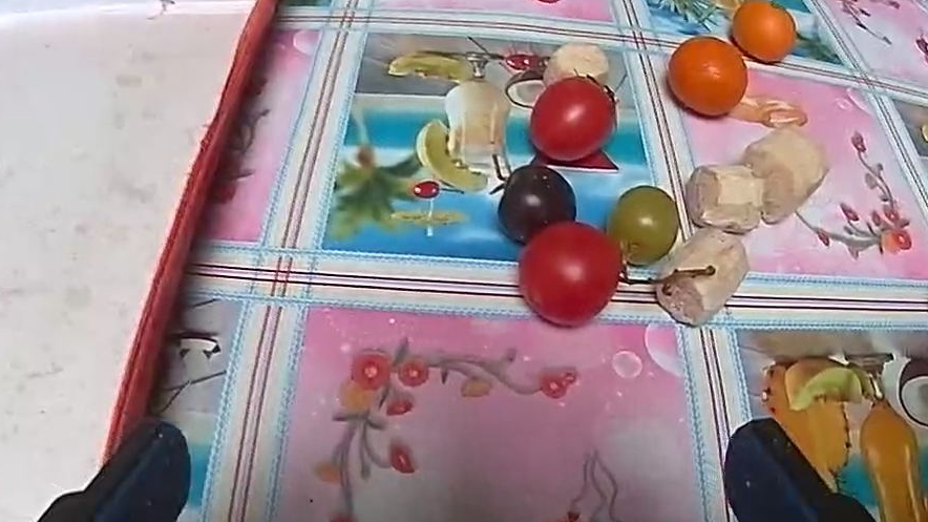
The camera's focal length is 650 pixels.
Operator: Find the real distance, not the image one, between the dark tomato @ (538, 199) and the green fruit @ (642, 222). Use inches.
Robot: About 1.4 inches
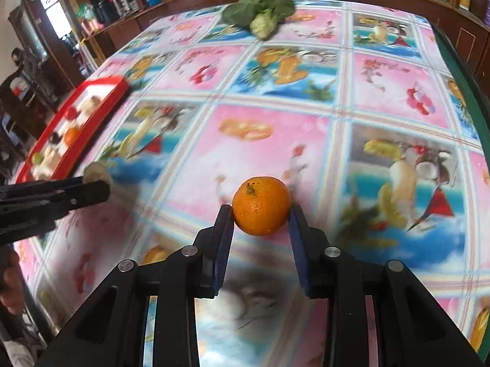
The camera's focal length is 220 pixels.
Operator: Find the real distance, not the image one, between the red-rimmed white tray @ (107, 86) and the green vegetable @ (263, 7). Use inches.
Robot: About 12.5 inches
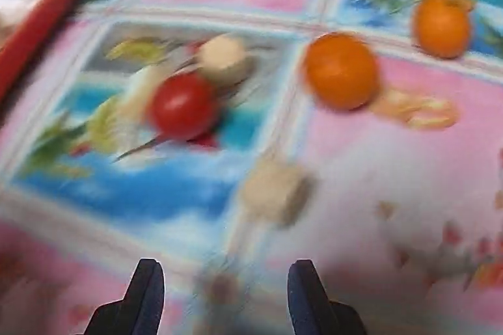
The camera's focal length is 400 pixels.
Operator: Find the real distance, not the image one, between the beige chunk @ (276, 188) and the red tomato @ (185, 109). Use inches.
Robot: About 2.1 inches
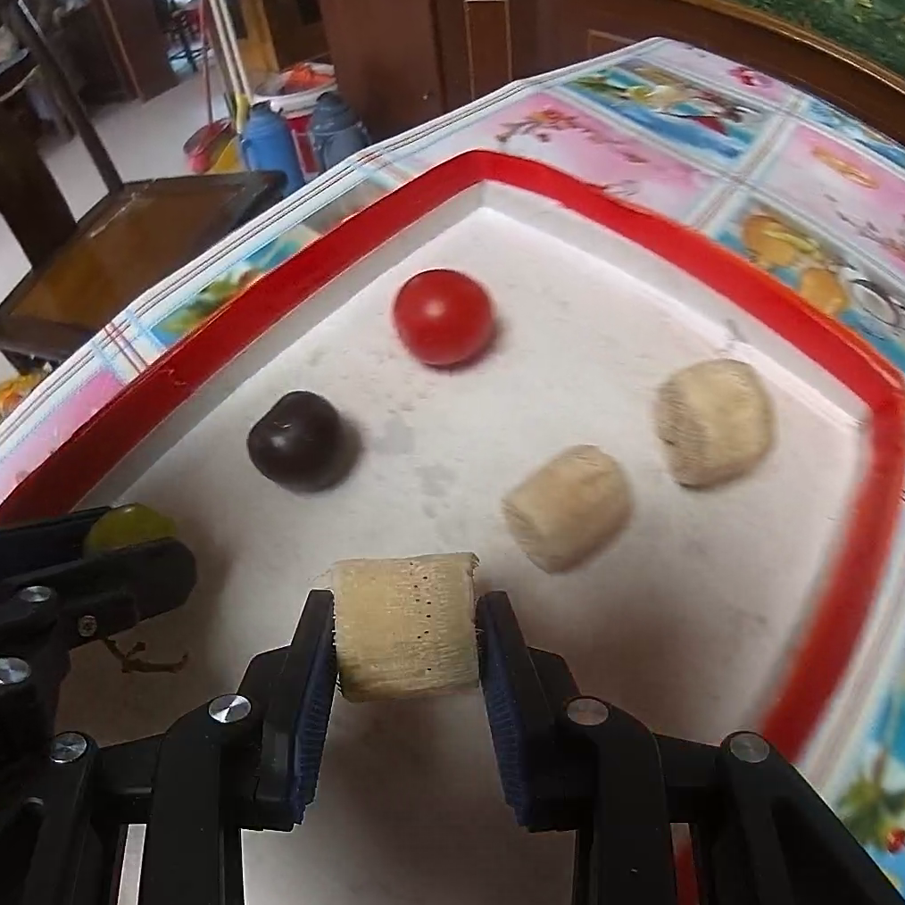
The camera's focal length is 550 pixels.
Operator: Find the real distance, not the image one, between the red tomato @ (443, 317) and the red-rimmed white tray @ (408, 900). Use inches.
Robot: About 6.3 inches
